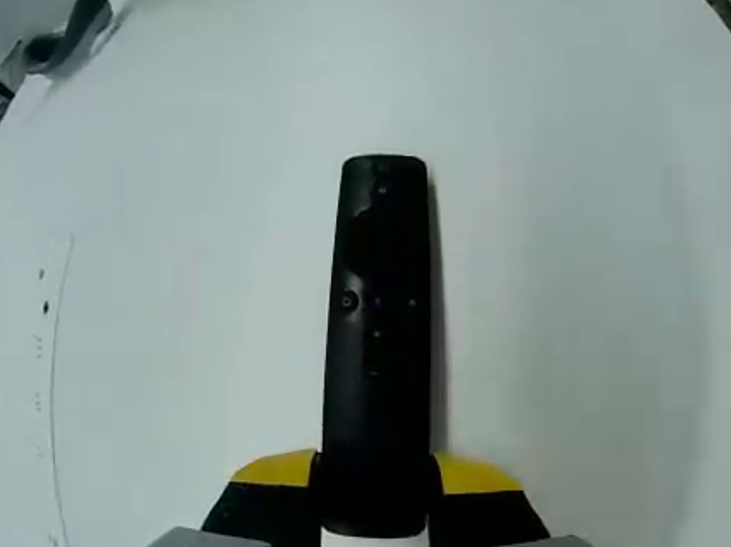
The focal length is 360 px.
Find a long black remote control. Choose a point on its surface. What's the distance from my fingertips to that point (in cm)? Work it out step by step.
Where the fingertips would meet: pixel (370, 411), depth ≈ 12.4 cm
Long black remote control: pixel (376, 439), depth ≈ 10.6 cm
Forward = object depth - fingertip depth = 10.6 - 12.4 = -1.8 cm
Right of the fingertips ≈ 0.2 cm
Down from the fingertips ≈ 0.3 cm
Distance = √(forward² + right² + down²) = √((-1.8)² + 0.2² + 0.3²) = 1.8 cm
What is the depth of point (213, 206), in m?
0.183
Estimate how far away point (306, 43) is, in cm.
20.7
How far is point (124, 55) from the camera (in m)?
0.273
